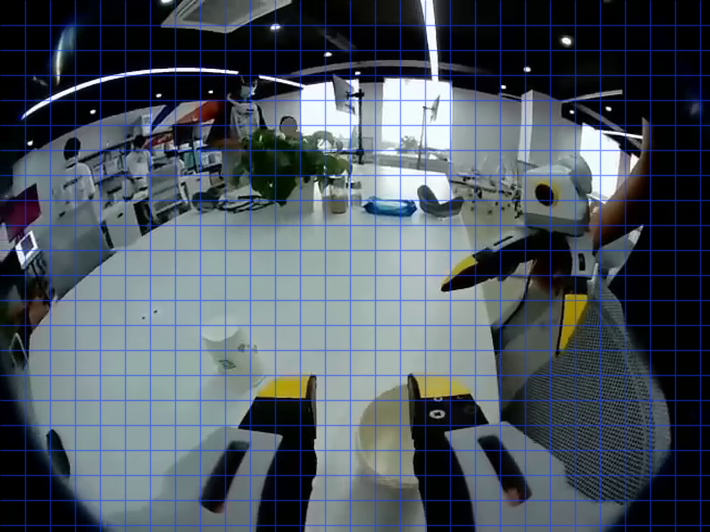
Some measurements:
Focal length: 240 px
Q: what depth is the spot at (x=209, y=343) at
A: 20.8cm
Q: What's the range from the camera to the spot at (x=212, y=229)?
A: 68.0cm
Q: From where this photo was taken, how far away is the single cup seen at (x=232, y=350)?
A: 21.8cm
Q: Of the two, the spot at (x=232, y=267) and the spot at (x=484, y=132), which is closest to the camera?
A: The spot at (x=232, y=267)
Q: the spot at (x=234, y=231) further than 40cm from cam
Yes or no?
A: Yes
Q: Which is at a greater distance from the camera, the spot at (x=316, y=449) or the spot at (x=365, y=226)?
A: The spot at (x=365, y=226)
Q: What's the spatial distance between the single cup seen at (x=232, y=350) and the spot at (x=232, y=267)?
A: 31.8cm
